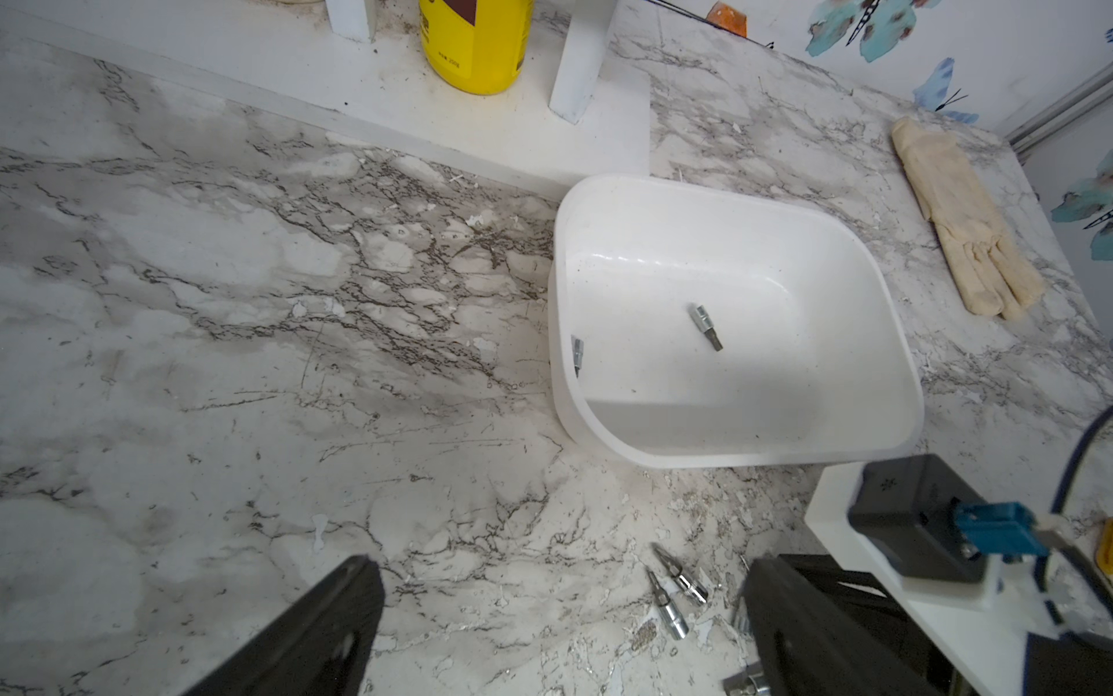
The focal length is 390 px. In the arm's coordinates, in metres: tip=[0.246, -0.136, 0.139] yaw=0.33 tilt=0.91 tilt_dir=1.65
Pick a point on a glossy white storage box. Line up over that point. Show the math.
Glossy white storage box: pixel (806, 392)
Spot straight below the gripper: (488, 551)
Gap right in the picture ~ 0.238 m
Gap up in the picture ~ 0.102 m
Picture right, in the arm's axes = (cos(yaw), sin(yaw)) = (cos(0.33), sin(0.33)) = (0.946, 0.324)
Picture up, in the arm's axes = (-sin(yaw), cos(yaw)) = (-0.324, 0.946)
Move = gap right * picture right + gap up * picture up = 0.238 * (0.946, 0.324) + 0.102 * (-0.324, 0.946) = (0.192, 0.174) m
New position = tip + move = (0.246, -0.136) + (0.192, 0.174) = (0.438, 0.038) m
Length of the move = sqrt(0.192**2 + 0.174**2) = 0.259 m
Already lined up (within 0.02 m)? 0.259 >= 0.02, so no
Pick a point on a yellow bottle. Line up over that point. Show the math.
Yellow bottle: pixel (473, 32)
Spot straight below the gripper: (488, 551)
Gap right in the picture ~ -0.039 m
Gap up in the picture ~ 0.277 m
Picture right, in the arm's axes = (cos(yaw), sin(yaw)) = (cos(0.33), sin(0.33)) = (0.946, 0.324)
Picture up, in the arm's axes = (-sin(yaw), cos(yaw)) = (-0.324, 0.946)
Move = gap right * picture right + gap up * picture up = -0.039 * (0.946, 0.324) + 0.277 * (-0.324, 0.946) = (-0.127, 0.249) m
New position = tip + move = (0.246, -0.136) + (-0.127, 0.249) = (0.119, 0.113) m
Length of the move = sqrt((-0.127)**2 + 0.249**2) = 0.280 m
Already lined up (within 0.02 m)? 0.280 >= 0.02, so no
